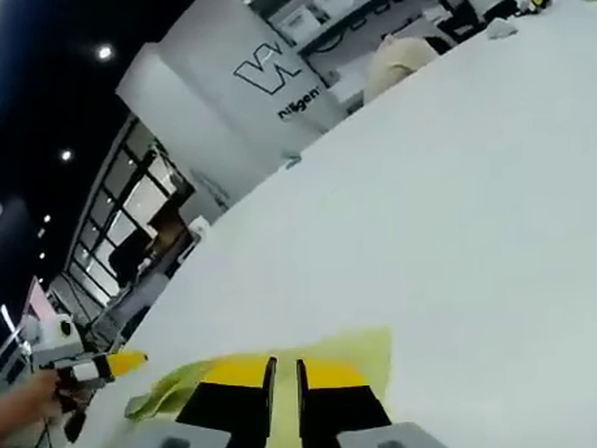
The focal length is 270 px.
- Are the camera and the spot at pixel (145, 202) less than 800 centimetres apart? Format: JSON
- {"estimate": true}
- Depth of the spot at pixel (150, 176) minus depth of the spot at pixel (116, 399)? In centimeters, please. Format: JSON
- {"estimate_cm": 317}
- Checking: how far is the spot at pixel (468, 242) from the spot at pixel (116, 399)? In centimeters, please. Format: JSON
- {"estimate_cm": 63}
- Tell me how far into the scene the spot at pixel (191, 14) sits, measured from the camera. In centimeters, please. Format: JSON
- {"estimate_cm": 209}
- From the camera's point of view, is the spot at pixel (129, 184) more than 900 centimetres away? Format: JSON
- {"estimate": false}
- The spot at pixel (446, 70): less than 130 centimetres from camera? Format: JSON
- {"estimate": true}
- Tell me the distance from the camera to the spot at pixel (468, 242). In centimeters, please. Format: JSON
- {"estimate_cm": 17}
- How far from the spot at pixel (446, 70) is the spot at pixel (150, 176)? In centimeters, please. Format: JSON
- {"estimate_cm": 394}
